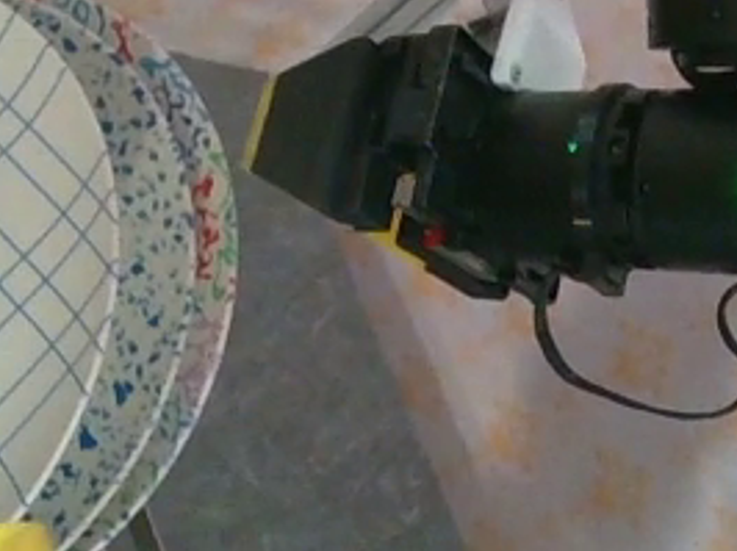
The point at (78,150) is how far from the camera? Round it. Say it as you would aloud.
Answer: Thirty-eight centimetres.
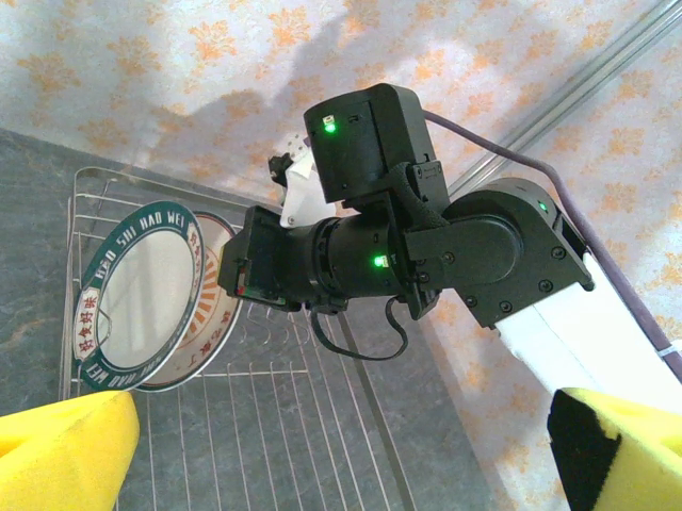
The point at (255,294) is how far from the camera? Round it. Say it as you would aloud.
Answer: Thirty centimetres.
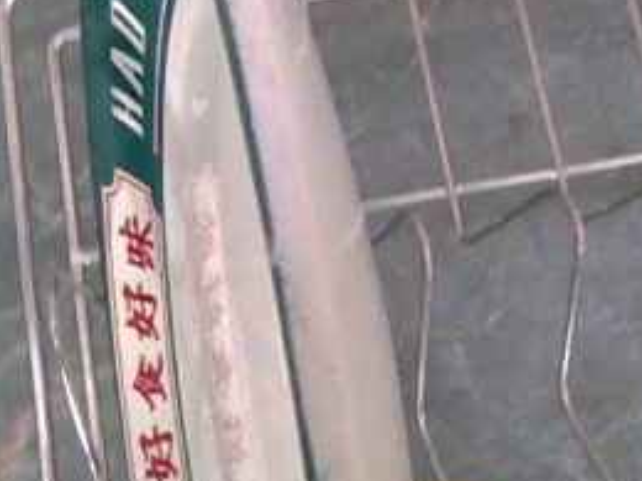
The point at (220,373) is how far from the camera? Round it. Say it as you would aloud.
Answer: Eighteen centimetres.
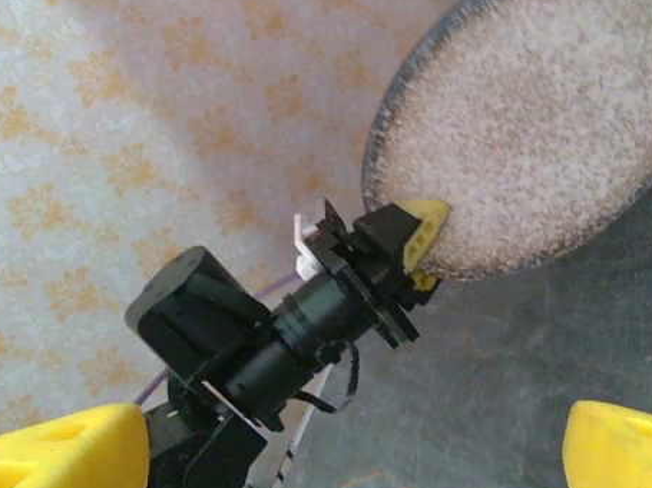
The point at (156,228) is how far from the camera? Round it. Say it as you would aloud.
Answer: Sixty-one centimetres.
